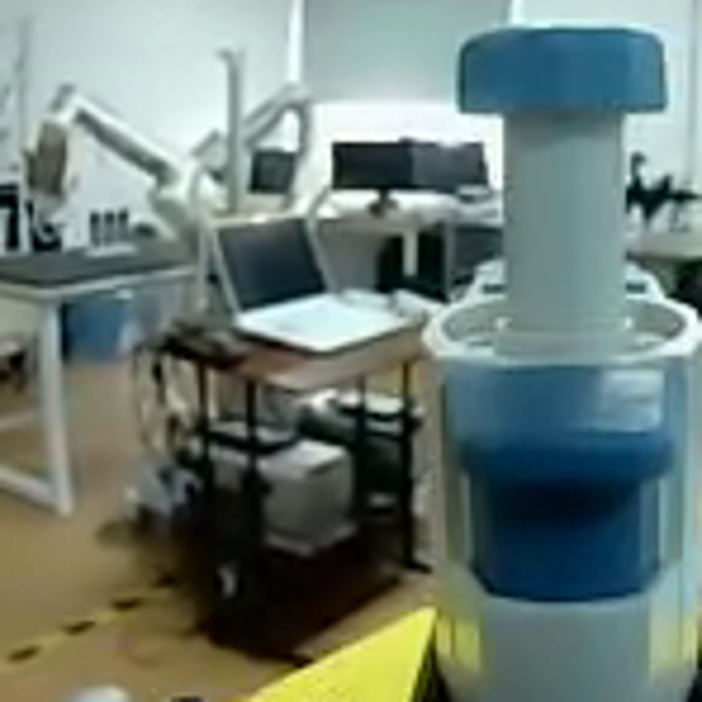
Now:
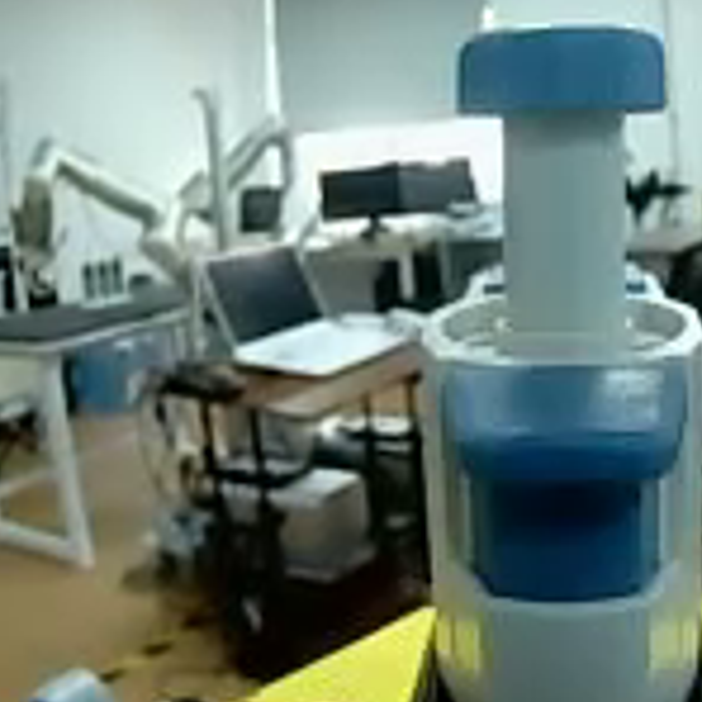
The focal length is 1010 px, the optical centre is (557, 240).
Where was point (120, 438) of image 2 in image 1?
[110, 387]
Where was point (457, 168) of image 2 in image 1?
[471, 151]
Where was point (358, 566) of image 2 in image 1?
[336, 542]
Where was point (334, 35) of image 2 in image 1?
[363, 7]
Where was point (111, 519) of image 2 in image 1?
[93, 467]
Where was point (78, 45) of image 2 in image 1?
out of view
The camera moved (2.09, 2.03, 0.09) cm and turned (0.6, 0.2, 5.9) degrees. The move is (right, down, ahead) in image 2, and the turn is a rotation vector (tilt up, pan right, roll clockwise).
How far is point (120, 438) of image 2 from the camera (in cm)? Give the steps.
Same point in image 1: (110, 387)
Lens distortion: too large to triangulate
Depth: about 422.1 cm
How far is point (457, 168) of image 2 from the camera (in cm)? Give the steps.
Same point in image 1: (471, 151)
Lens distortion: small
Without the rotation = (471, 151) rotated by (-0.6, -0.2, -5.9) degrees = (459, 171)
Parallax in y = 171 - 168 = 3 px, too small to triangulate
Depth: about 585.8 cm
